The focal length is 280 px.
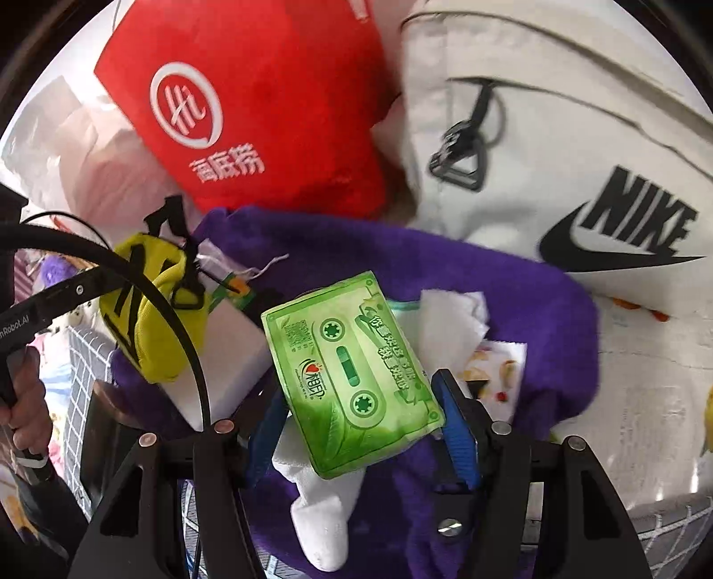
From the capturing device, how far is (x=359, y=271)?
7.75 inches

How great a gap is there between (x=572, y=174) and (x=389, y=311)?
0.386ft

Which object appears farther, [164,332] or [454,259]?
[454,259]

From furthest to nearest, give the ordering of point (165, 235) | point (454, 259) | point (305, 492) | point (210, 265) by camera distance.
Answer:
1. point (210, 265)
2. point (454, 259)
3. point (165, 235)
4. point (305, 492)

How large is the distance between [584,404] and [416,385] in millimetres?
91

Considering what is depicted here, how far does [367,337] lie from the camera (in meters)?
0.106

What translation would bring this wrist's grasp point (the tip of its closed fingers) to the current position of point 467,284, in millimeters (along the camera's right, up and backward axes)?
(63, 48, -30)

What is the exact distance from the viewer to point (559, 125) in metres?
0.087

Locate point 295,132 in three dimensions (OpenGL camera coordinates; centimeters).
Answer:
(-4.1, 10.6, -14.2)

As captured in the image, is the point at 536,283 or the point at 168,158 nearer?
the point at 536,283

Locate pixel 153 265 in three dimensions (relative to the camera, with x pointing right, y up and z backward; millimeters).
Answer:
(-119, 22, -122)

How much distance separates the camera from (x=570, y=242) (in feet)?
0.389

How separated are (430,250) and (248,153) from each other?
0.147 metres

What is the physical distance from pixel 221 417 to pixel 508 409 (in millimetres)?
171

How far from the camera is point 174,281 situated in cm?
10.9

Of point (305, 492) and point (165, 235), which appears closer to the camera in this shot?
point (305, 492)

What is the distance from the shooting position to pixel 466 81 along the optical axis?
0.332 ft

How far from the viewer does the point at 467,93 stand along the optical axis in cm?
10.6

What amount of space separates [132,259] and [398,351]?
16.7cm

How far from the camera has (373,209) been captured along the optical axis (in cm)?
20.3

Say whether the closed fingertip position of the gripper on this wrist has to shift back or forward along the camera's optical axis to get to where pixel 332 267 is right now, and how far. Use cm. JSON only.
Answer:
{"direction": "forward", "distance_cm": 7.7}

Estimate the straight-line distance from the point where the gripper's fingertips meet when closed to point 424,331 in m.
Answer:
0.042

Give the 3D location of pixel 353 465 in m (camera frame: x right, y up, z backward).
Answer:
(-0.003, -0.059, -0.087)

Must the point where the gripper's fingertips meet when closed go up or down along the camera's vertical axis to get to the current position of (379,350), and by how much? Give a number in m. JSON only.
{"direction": "up", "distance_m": 0.018}

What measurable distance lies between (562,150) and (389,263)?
5.18 inches

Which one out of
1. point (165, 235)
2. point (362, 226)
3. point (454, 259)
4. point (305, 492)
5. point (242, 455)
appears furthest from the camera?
point (362, 226)

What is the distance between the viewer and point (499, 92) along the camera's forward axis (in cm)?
9.4
